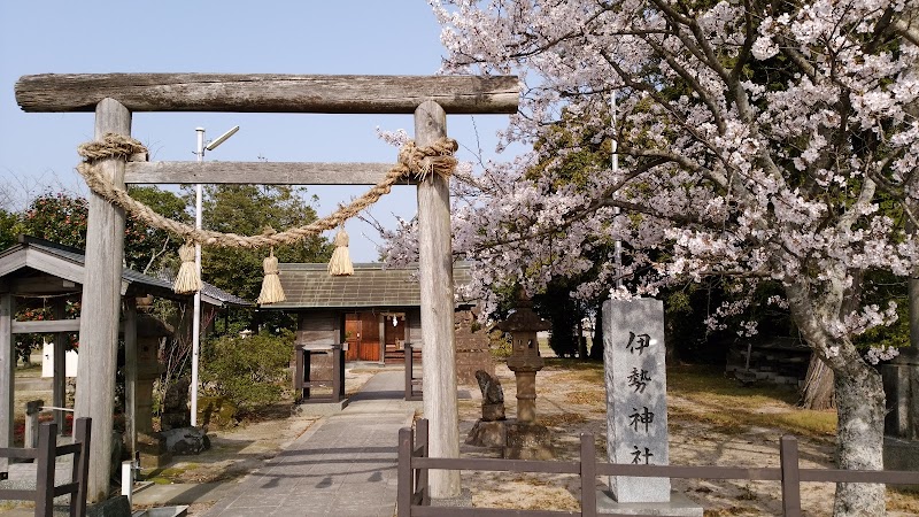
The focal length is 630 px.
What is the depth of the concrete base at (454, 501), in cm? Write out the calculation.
Endpoints: (430, 499), (472, 499)
Actual size ≈ 35.2 cm
Size in pixels = 472 - 430 = 42 px
Distance from the camera = focal length · actual size / size in pixels = 630 · 35.2 / 42 = 528.0 cm
